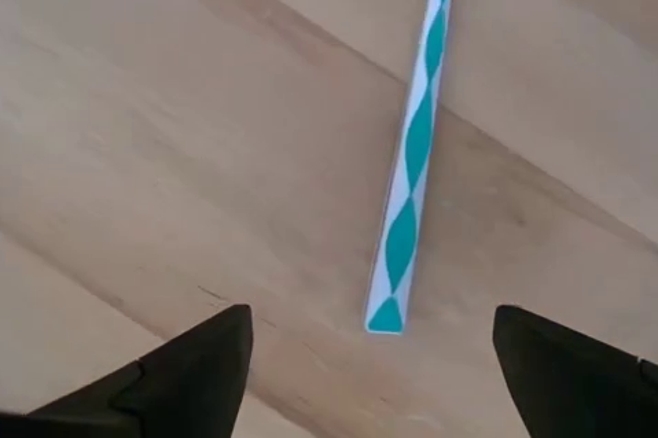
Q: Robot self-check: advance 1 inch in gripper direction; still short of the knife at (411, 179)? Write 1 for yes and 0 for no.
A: 1
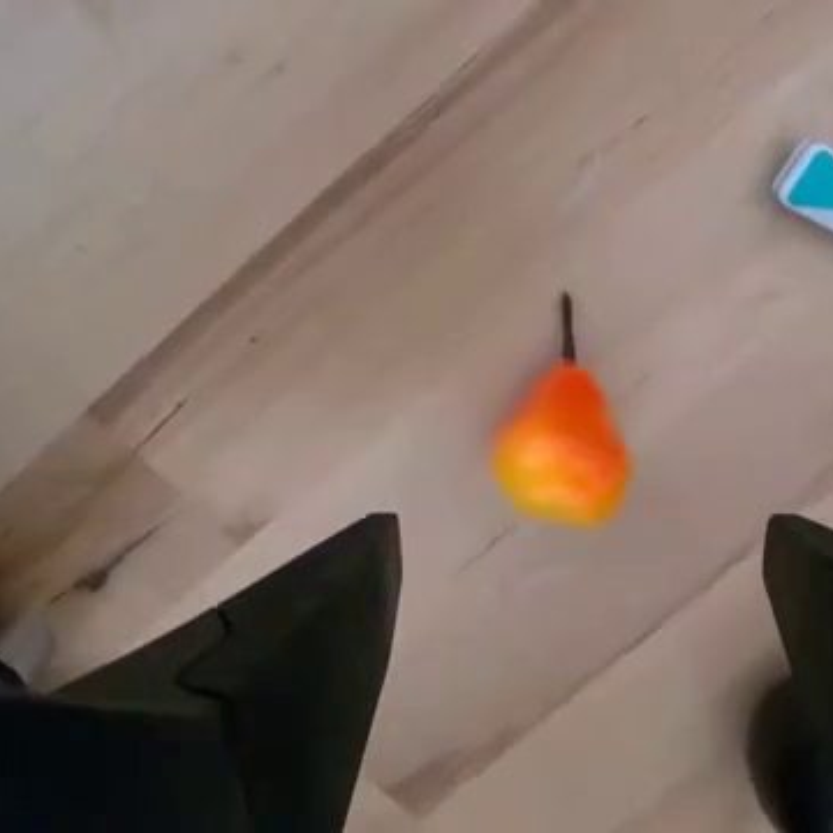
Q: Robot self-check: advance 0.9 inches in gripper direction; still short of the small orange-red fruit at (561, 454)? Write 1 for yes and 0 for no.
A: 1
